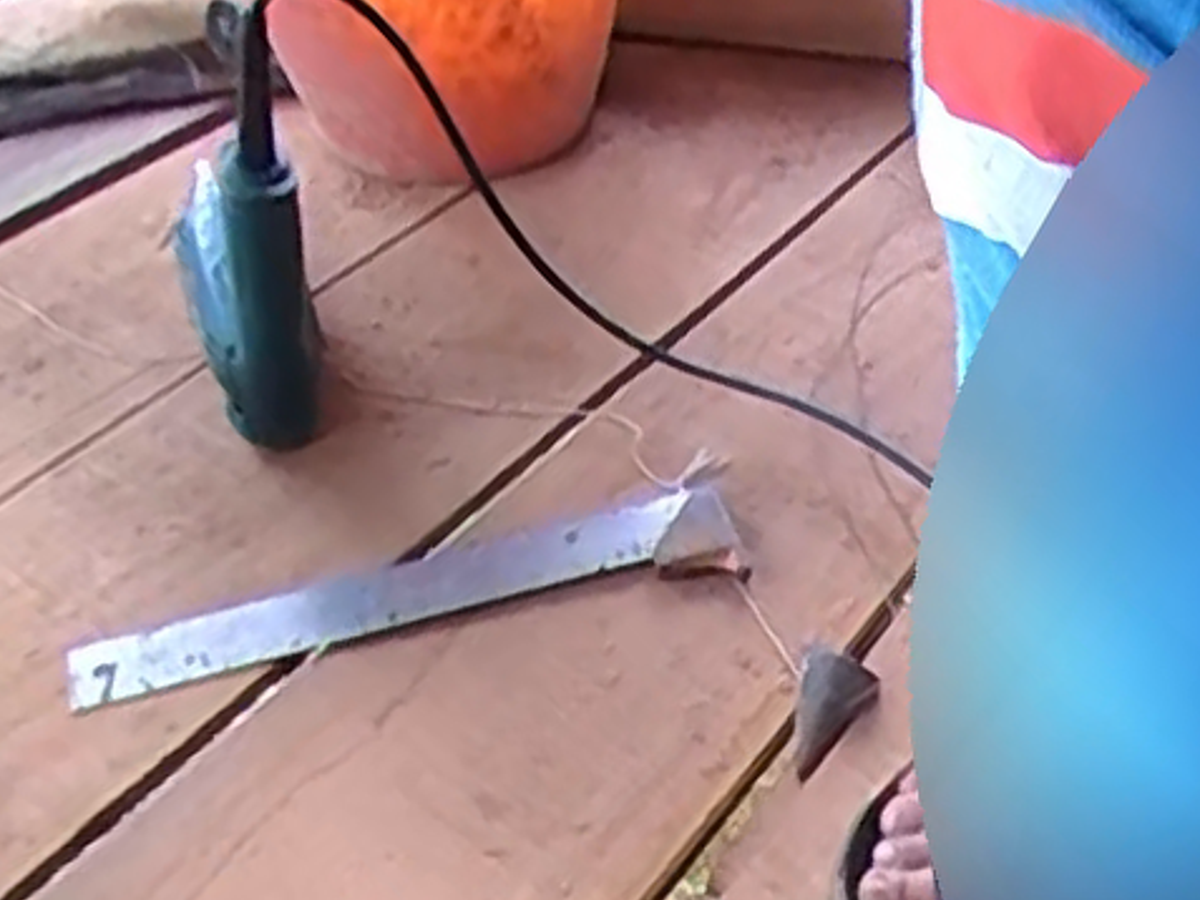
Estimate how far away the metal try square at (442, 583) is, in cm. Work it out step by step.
Edge pixels: (68, 674), (731, 519)
Physical size ~ 31.1 cm
Size in the image = sqrt((731 - 68)**2 + (674 - 519)**2) = 681 px
Focal length ~ 1460 px
Distance from the camera = focal length * physical size / size in the image = 1460 * 31.1 / 681 = 66.7 cm
